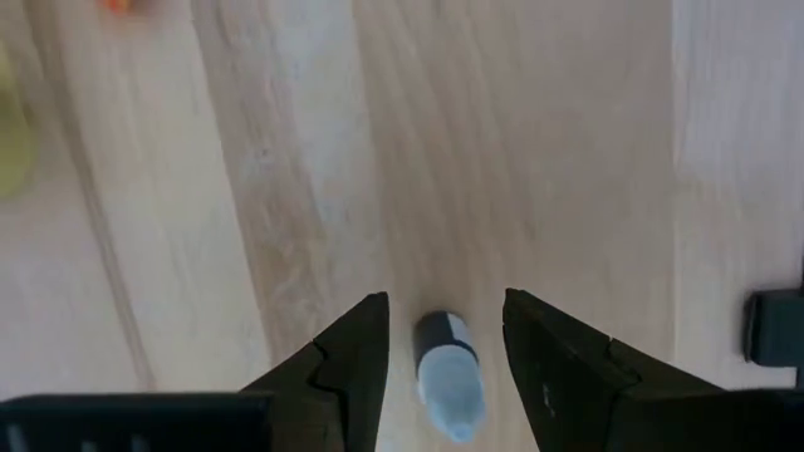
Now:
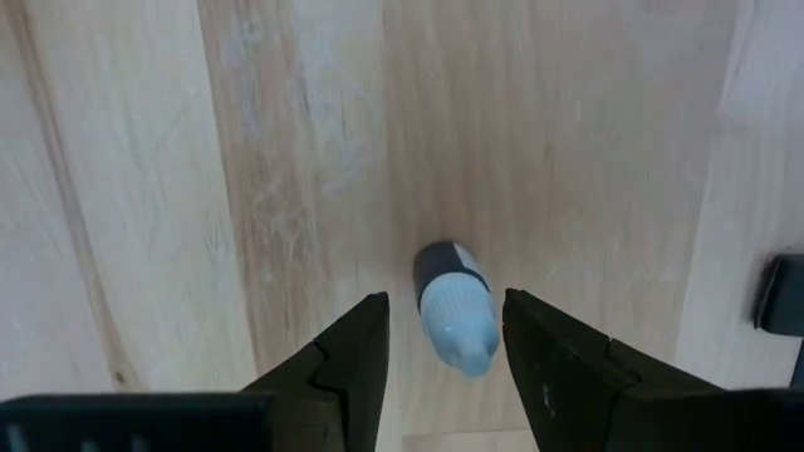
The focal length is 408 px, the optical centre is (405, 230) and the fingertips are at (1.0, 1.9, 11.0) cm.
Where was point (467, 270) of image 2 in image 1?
[459, 342]
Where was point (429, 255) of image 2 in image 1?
[426, 326]
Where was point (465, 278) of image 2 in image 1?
[456, 350]
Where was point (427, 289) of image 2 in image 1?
[424, 359]
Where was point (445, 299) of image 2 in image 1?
[439, 371]
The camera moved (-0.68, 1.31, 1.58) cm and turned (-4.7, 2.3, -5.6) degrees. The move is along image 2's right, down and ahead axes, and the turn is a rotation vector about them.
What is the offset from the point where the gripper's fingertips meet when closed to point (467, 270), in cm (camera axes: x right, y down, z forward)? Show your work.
Match in image 1: (459, 342)
Lens distortion: small
With the camera's turn undone = (459, 342) rotated by (4.7, -2.3, 5.6) degrees = (432, 310)
Shift in y = 310 - 270 = 40 px
Pixels from centre = 310 - 230 = 80 px
Depth = (focal length · move down - pixels from centre · move ahead) / shift = (408 · 1.31 - 80 · 1.58) / 40 = (534.48 - 126.4) / 40 = 408.08 / 40 = 10.2 cm
Right of the camera = (x - centre x) · depth / focal length = (467 - 405) · 10.2 / 408 = 1.6 cm
Down from the camera = (y - centre y) · depth / focal length = (270 - 230) · 10.2 / 408 = 1.0 cm
From the fingertips = (right, down, depth) - fingertips = (1.6, 1.0, 10.2) - (1.0, 1.9, 11.0) = (0.6, -0.9, -0.8) cm
Between the fingers? maybe
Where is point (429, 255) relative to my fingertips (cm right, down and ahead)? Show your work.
Match in image 1: (426, 326)
Lens distortion: small
With the camera's turn undone = (426, 326) rotated by (4.7, -2.3, 5.6) degrees = (402, 292)
Shift in y = 292 - 255 = 37 px
Pixels from centre = 292 - 230 = 62 px
Depth = (focal length · move down - pixels from centre · move ahead) / shift = (408 · 1.31 - 62 · 1.58) / 37 = (534.48 - 97.96) / 37 = 436.52 / 37 = 11.8 cm
Right of the camera = (x - centre x) · depth / focal length = (429 - 405) · 11.8 / 408 = 0.7 cm
Down from the camera = (y - centre y) · depth / focal length = (255 - 230) · 11.8 / 408 = 0.7 cm
From the fingertips = (right, down, depth) - fingertips = (0.7, 0.7, 11.8) - (1.0, 1.9, 11.0) = (-0.3, -1.2, 0.8) cm
Between the fingers? maybe
